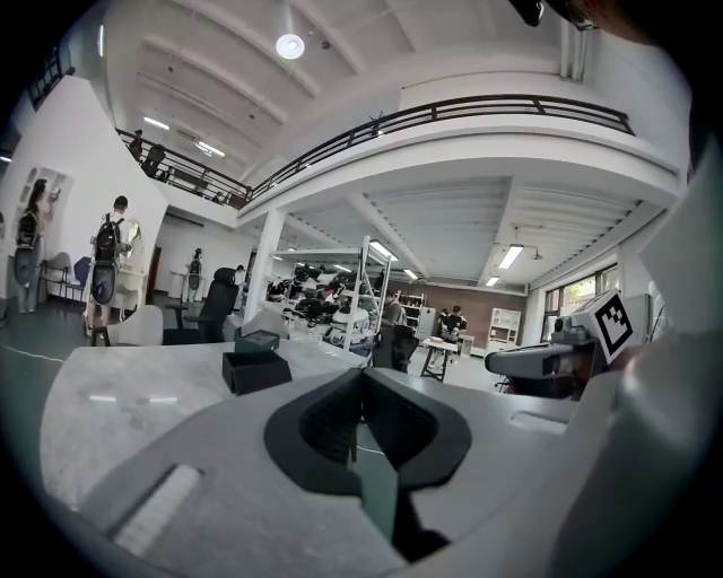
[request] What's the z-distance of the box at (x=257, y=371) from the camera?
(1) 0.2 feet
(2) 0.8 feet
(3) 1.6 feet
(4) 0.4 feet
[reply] (3) 1.6 feet
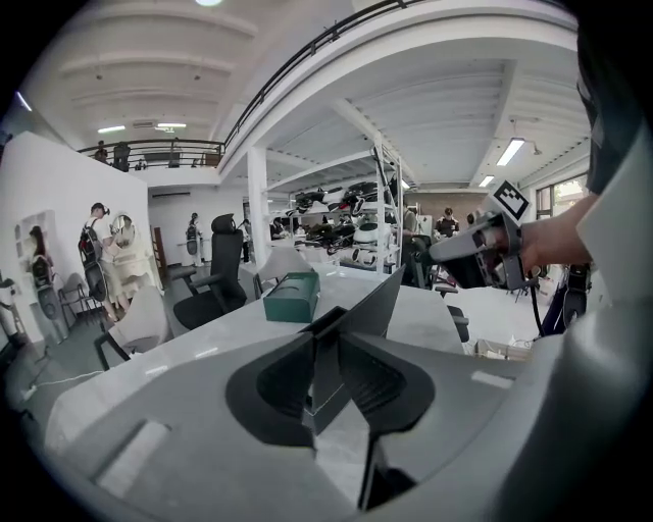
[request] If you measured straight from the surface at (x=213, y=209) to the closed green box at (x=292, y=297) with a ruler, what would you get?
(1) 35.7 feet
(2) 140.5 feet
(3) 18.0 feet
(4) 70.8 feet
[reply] (3) 18.0 feet
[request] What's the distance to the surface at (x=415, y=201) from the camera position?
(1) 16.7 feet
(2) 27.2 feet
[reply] (1) 16.7 feet
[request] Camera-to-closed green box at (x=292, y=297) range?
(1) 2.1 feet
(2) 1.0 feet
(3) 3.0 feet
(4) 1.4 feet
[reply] (4) 1.4 feet
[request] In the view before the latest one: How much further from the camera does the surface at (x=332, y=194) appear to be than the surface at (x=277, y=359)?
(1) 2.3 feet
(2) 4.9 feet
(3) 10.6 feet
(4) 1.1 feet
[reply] (2) 4.9 feet
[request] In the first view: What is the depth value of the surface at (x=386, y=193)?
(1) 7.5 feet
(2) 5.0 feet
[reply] (1) 7.5 feet
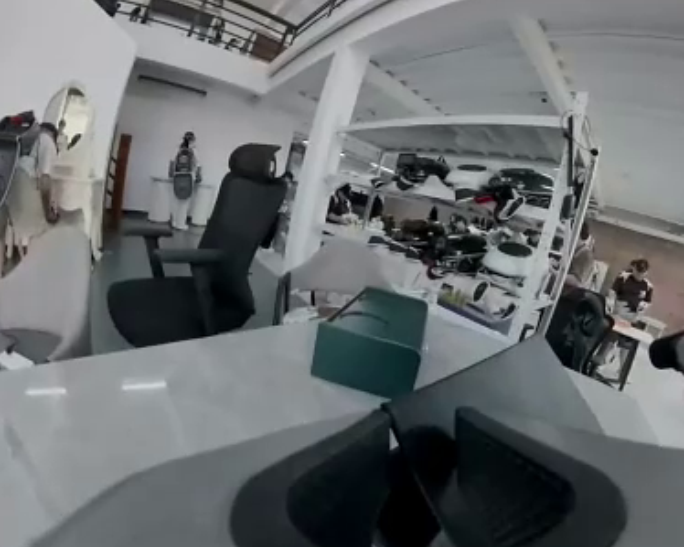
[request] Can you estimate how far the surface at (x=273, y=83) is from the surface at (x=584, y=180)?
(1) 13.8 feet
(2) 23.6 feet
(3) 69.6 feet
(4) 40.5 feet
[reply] (1) 13.8 feet
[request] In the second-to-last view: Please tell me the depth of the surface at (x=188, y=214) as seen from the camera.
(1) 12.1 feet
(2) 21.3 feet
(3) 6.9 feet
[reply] (1) 12.1 feet
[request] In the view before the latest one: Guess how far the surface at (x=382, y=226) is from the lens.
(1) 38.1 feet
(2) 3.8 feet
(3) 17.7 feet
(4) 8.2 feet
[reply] (2) 3.8 feet
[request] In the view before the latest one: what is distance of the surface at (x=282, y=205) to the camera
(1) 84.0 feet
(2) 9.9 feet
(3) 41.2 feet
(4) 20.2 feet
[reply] (4) 20.2 feet
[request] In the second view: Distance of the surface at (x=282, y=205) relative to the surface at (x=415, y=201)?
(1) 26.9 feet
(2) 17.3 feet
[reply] (2) 17.3 feet
